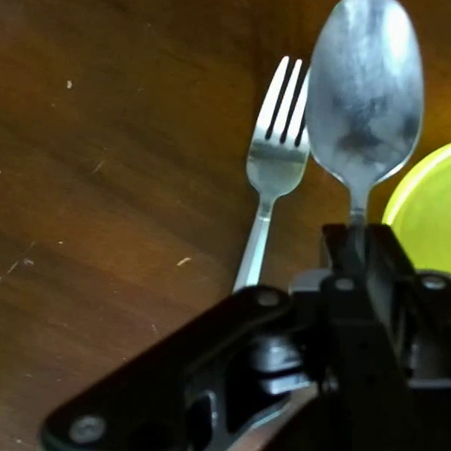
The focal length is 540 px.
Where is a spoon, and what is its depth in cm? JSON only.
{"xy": [368, 86], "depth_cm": 15.6}
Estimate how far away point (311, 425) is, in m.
0.087
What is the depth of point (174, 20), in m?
0.243
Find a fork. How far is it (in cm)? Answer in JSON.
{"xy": [276, 167], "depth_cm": 25.7}
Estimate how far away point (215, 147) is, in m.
0.256
